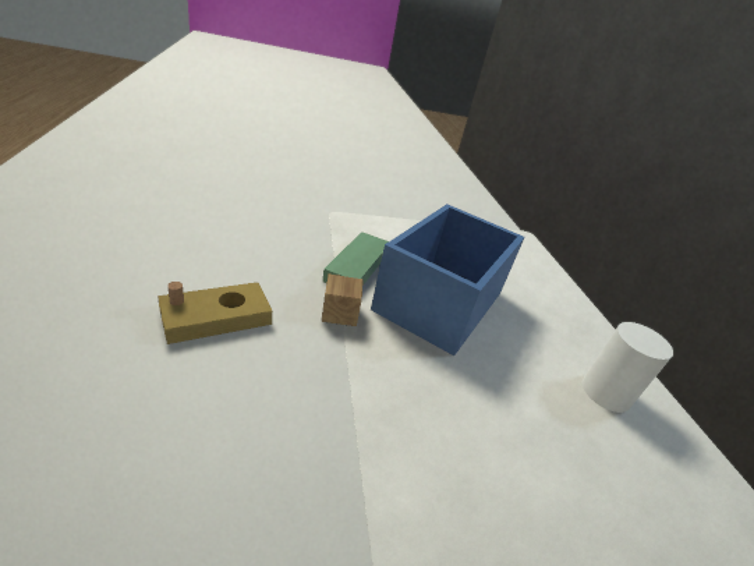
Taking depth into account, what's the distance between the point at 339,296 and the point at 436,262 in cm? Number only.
15
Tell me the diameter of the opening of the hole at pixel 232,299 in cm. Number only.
2
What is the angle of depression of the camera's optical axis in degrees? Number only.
34
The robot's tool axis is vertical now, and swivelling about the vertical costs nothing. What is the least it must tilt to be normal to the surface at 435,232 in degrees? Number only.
89
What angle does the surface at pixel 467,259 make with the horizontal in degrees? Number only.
90
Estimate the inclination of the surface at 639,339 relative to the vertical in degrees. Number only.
90
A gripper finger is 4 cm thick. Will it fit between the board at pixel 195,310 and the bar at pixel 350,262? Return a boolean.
true
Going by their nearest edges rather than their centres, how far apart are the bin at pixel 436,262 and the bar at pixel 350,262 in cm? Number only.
2
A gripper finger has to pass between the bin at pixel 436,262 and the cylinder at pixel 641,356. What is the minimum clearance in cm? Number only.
10
